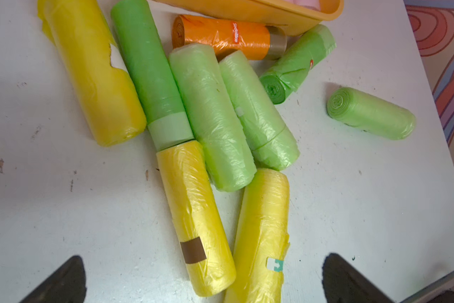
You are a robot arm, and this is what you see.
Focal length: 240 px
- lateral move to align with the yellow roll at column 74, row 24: 10.9 centimetres left.
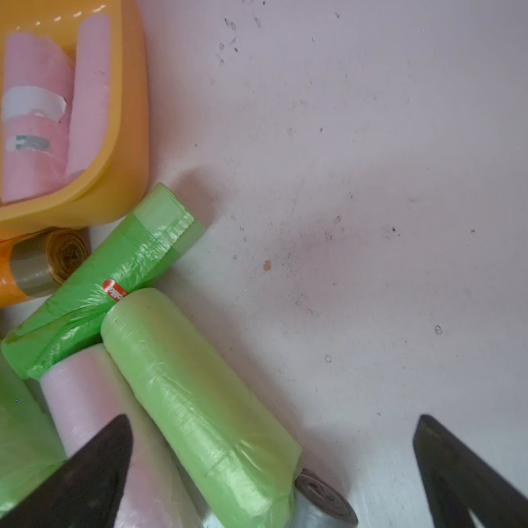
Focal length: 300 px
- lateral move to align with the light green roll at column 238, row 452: 1.9 centimetres left.
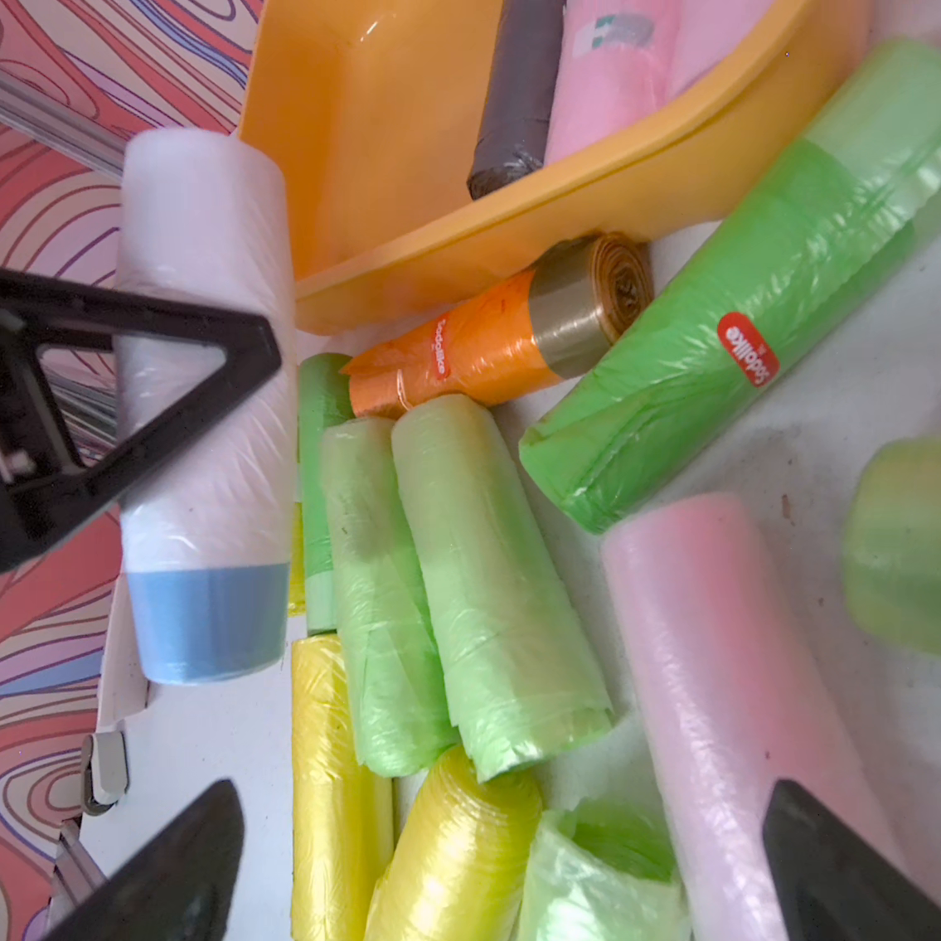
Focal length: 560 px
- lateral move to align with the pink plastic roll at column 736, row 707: 5.8 centimetres right.
